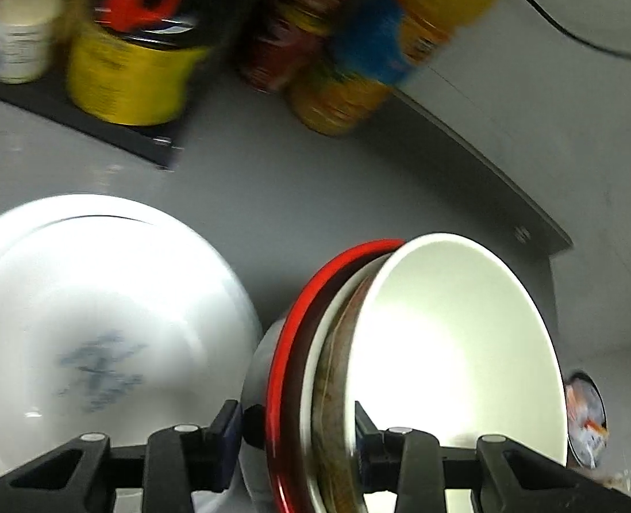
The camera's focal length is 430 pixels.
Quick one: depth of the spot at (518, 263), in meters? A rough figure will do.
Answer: Around 0.55 m.
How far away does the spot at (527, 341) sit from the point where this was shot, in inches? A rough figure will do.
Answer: The spot at (527, 341) sits about 8 in away.
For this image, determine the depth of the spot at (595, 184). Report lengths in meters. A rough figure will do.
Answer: About 0.49 m.
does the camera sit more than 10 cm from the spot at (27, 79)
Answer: Yep
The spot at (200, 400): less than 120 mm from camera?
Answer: Nope
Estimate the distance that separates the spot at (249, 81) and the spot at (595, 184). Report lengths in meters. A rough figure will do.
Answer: It comes to 0.46 m.
